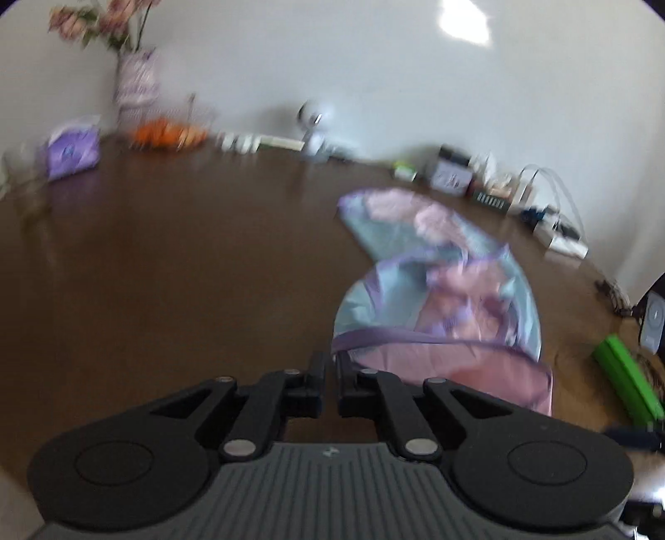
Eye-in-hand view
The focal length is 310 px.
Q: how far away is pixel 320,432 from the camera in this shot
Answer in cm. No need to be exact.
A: Somewhere near 19 centimetres.
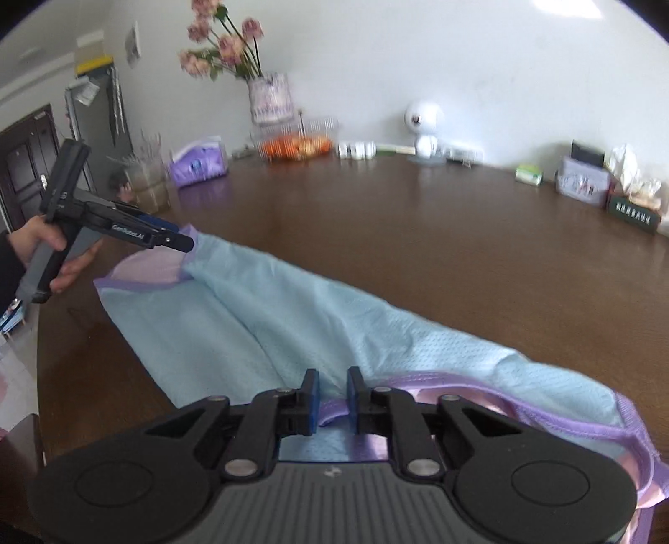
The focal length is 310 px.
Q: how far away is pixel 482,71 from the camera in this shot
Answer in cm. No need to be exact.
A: Somewhere near 45 centimetres.
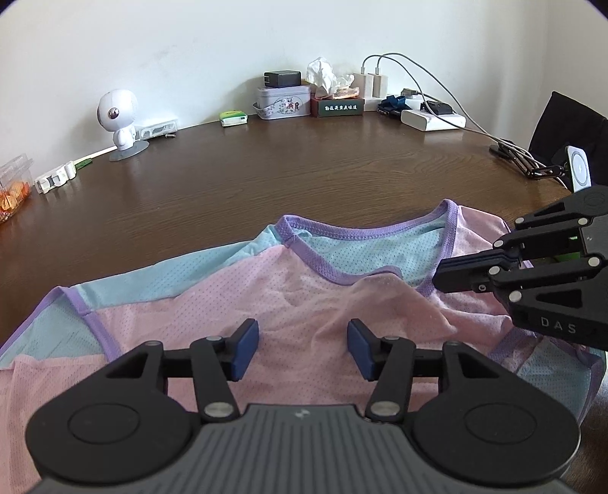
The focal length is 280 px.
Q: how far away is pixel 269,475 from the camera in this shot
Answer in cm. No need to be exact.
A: Somewhere near 4 centimetres.
